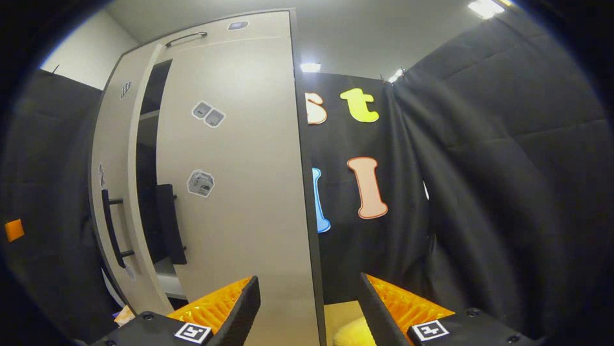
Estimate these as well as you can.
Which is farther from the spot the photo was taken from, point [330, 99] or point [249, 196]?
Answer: point [330, 99]
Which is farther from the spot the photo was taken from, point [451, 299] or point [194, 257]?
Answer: point [451, 299]
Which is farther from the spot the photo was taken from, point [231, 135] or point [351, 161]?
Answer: point [351, 161]
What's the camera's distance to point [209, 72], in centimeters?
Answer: 30.3 cm
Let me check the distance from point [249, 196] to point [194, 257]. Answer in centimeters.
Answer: 15.3 cm
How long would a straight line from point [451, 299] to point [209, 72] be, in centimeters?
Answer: 125.6 cm
